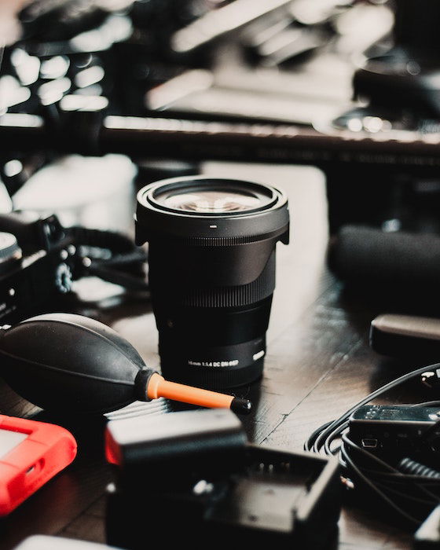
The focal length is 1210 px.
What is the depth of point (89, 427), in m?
0.67
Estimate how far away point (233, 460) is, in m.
0.56
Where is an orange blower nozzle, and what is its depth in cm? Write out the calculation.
Location: (194, 395)
Opposite edges: (147, 384), (251, 407)
Size in pixels = √((251 − 147)² + (407 − 384)²) = 107 px
True size ≈ 5.7 cm
Distance = focal length × true size / size in pixels = 1210 × 5.7 / 107 = 64.5 cm
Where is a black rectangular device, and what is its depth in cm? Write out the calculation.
Location: (214, 485)
Opposite edges: (115, 471), (339, 504)
Size in pixels = √((339 − 115)² + (504 − 471)²) = 226 px
True size ≈ 10.4 cm
Distance = focal length × true size / size in pixels = 1210 × 10.4 / 226 = 55.7 cm
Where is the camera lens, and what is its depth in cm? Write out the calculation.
Location: (211, 273)
Opposite edges: (210, 177), (214, 386)
Size in pixels = √((214 − 210)² + (386 − 177)²) = 209 px
True size ≈ 11.9 cm
Distance = focal length × true size / size in pixels = 1210 × 11.9 / 209 = 68.9 cm
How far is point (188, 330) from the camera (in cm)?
69.1
